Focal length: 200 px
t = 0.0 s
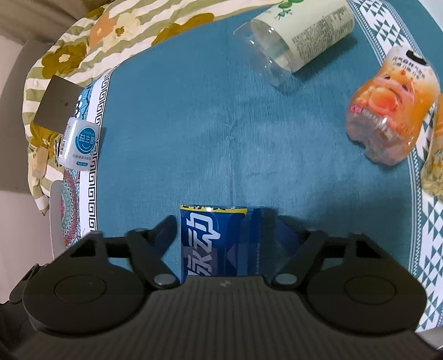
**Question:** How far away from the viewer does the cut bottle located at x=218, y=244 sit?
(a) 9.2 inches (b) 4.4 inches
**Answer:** b

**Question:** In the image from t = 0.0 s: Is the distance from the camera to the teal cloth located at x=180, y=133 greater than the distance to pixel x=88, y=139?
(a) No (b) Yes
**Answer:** a

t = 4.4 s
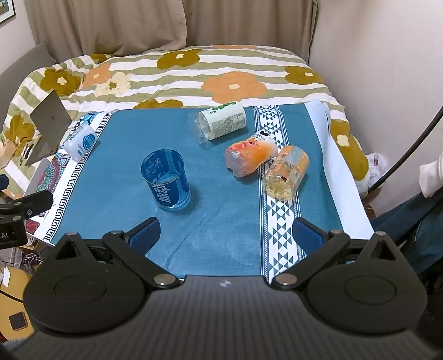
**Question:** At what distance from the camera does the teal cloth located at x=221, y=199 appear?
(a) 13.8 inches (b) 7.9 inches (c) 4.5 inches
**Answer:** a

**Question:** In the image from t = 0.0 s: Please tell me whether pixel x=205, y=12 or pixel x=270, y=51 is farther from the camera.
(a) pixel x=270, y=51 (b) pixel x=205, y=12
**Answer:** b

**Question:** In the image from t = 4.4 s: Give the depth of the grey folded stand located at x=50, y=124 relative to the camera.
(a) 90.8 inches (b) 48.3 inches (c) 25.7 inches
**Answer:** c

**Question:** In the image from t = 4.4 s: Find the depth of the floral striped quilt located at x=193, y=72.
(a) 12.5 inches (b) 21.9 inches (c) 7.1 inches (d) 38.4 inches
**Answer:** d

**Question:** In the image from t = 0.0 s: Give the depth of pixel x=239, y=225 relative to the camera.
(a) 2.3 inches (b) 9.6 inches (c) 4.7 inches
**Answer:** c

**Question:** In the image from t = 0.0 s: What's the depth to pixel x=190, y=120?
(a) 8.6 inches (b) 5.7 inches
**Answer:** a

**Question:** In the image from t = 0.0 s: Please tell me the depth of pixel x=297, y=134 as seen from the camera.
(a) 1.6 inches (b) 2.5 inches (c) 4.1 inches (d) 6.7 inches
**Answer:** d

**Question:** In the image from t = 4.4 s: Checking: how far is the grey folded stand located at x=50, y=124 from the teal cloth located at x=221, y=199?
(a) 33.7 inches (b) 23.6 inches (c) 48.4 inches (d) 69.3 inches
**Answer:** a

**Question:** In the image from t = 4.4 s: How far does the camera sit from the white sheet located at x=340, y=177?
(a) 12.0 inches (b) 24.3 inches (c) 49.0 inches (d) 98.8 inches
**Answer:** a

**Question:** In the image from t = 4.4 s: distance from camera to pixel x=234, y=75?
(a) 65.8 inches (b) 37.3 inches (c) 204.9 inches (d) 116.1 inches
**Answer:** b

